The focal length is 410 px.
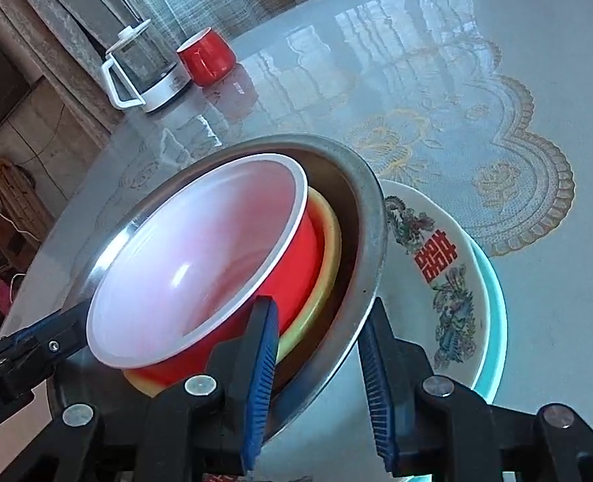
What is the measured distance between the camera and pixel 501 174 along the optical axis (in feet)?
0.797

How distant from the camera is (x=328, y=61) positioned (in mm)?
499

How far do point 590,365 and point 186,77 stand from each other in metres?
0.817

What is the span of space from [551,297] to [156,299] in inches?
7.88

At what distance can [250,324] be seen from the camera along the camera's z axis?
0.107 m

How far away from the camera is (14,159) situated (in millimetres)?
1669

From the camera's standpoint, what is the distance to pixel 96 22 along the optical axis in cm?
100.1

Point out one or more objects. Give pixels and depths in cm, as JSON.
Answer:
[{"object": "yellow bowl", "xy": [328, 260], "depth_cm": 13.4}, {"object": "white decorated plate", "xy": [440, 287], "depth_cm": 17.2}]

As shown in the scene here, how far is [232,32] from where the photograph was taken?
1096mm

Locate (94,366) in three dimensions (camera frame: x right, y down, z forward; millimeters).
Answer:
(-100, 64, 177)

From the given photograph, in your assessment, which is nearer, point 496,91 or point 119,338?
point 119,338

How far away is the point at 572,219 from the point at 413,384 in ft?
0.588

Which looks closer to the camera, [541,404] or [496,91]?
[541,404]

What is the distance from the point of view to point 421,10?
0.468 m

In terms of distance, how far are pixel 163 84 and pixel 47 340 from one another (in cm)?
69.2

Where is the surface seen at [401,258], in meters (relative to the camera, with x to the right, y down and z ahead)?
(0.053, 0.010, 0.200)

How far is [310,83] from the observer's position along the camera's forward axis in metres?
0.479

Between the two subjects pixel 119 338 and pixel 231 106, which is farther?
pixel 231 106
